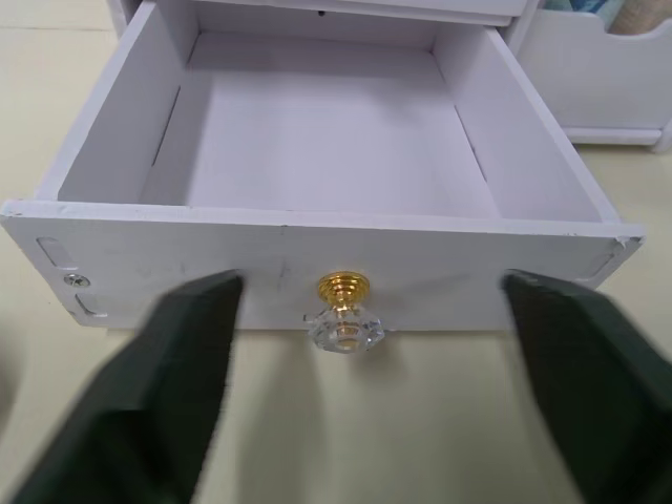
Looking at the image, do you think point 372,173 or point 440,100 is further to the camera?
point 440,100

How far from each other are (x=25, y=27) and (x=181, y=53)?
0.149m

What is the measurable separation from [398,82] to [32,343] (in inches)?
7.32

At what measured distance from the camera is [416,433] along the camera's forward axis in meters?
0.118

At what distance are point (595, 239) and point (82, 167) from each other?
12.3 cm

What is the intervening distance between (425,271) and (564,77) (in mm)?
150

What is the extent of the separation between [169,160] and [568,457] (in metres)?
0.149

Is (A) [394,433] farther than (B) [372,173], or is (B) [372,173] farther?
(B) [372,173]

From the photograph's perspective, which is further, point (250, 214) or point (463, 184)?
point (463, 184)

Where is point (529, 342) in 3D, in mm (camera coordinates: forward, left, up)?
(87, -41, -20)

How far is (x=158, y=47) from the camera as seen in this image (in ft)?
0.508

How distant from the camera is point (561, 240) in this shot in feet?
0.310

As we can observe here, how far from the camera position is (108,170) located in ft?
0.377

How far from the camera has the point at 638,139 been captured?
0.706 ft

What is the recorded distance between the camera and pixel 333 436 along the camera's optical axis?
0.377 ft

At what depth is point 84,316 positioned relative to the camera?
113 mm

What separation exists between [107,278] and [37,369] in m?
0.044

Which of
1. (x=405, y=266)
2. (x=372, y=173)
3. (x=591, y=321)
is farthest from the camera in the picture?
(x=372, y=173)

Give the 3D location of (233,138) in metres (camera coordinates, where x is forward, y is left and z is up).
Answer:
(0.167, 0.041, 0.044)

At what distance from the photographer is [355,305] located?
0.338 feet

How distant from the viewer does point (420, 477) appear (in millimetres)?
110

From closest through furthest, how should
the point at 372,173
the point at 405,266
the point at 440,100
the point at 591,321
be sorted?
1. the point at 591,321
2. the point at 405,266
3. the point at 372,173
4. the point at 440,100

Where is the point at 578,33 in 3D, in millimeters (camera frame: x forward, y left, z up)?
(179, -105, 93)
